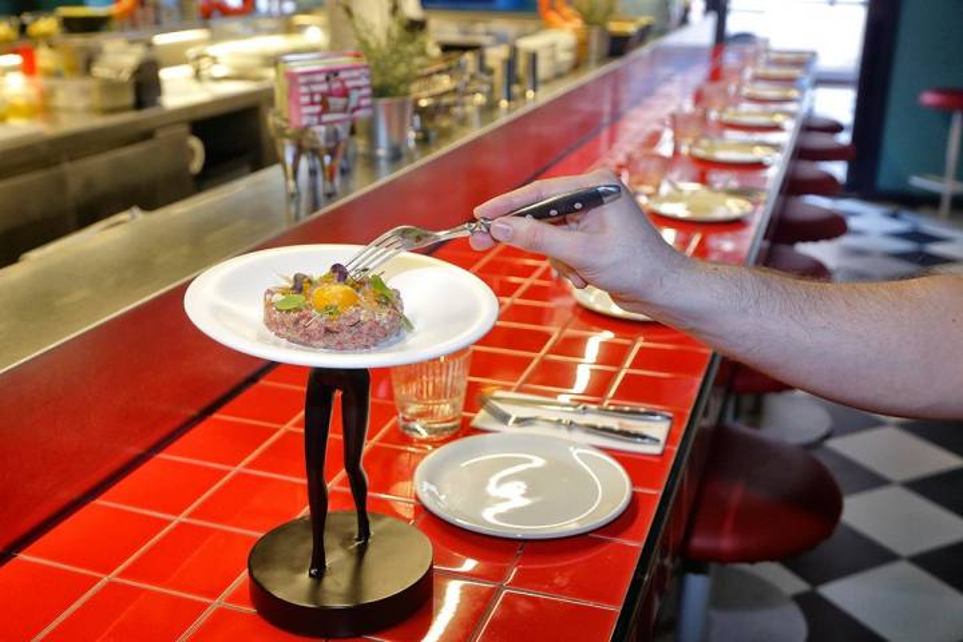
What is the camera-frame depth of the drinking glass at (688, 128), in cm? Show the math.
Edge pixels: (687, 110), (687, 153)
Real size across the line of sight: about 15.3 cm
Apparent size = 153 - 110 = 43 px
Focal length: about 1040 px
Distance from the camera = focal length * real size / apparent size = 1040 * 15.3 / 43 = 370.0 cm
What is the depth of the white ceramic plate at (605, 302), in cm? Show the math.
Edge pixels: (570, 287), (650, 321)
Real size across the line of sight: about 17.9 cm
Apparent size = sqrt((650 - 570)^2 + (321 - 287)^2) = 87 px
Distance from the camera = focal length * real size / apparent size = 1040 * 17.9 / 87 = 214.0 cm
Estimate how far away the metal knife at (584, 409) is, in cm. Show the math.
Edge pixels: (482, 407), (666, 412)
Real size across the line of sight: about 29.1 cm
Apparent size = sqrt((666 - 482)^2 + (412 - 407)^2) = 184 px
Distance from the camera = focal length * real size / apparent size = 1040 * 29.1 / 184 = 164.5 cm
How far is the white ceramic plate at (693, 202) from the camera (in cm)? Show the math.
Edge pixels: (646, 201), (754, 208)
Real size across the line of sight: about 30.2 cm
Apparent size = sqrt((754 - 646)^2 + (208 - 201)^2) = 108 px
Distance from the camera = focal length * real size / apparent size = 1040 * 30.2 / 108 = 290.8 cm
